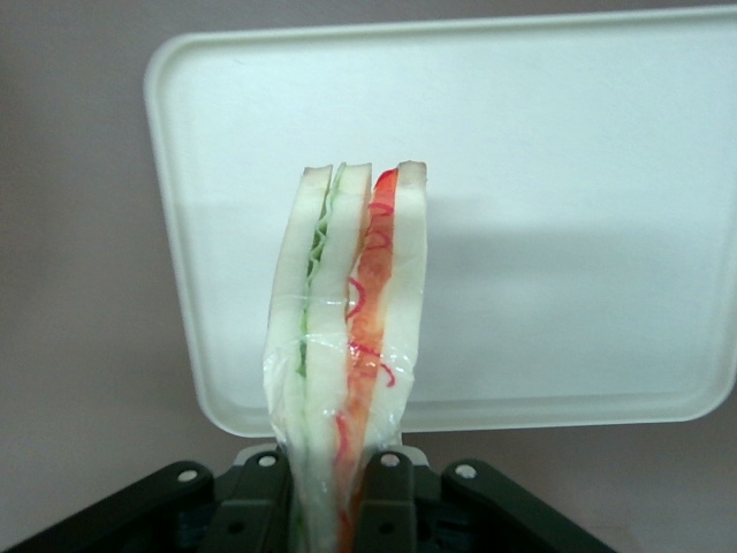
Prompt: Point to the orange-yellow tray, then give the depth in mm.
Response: This image doesn't seem to have an orange-yellow tray in it.

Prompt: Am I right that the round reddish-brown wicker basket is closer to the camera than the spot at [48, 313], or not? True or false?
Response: No round reddish-brown wicker basket in view, so I can't say.

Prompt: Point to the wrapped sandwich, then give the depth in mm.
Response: [349, 346], 134 mm

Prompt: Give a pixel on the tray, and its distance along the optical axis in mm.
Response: [552, 172], 280 mm

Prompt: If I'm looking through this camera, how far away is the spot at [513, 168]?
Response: Approximately 279 mm.

